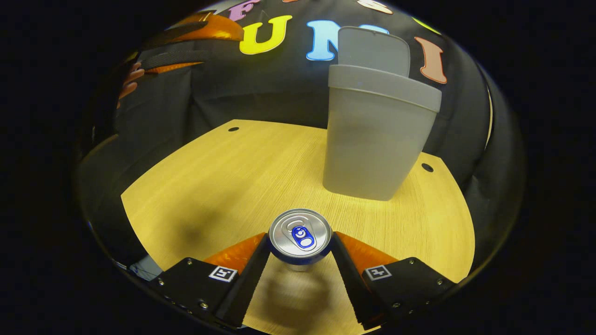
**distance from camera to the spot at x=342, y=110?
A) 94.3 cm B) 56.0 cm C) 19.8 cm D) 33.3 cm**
C)

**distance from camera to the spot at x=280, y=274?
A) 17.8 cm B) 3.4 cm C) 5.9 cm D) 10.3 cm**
A)

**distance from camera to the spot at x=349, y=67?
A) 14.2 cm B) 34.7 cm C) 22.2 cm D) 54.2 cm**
A)

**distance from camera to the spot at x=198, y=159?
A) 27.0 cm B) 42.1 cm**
B)

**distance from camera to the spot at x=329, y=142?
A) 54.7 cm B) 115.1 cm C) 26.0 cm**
C)

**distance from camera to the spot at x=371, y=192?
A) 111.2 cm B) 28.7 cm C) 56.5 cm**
B)

